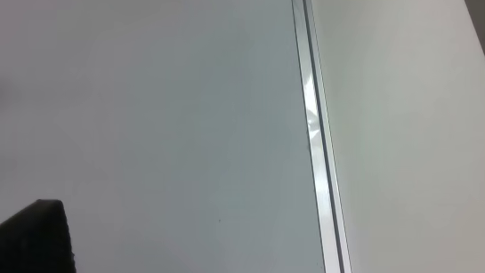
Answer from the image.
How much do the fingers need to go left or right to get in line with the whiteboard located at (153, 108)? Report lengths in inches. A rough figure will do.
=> left by 4 in
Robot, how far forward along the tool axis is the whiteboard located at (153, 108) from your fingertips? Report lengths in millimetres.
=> approximately 310 mm
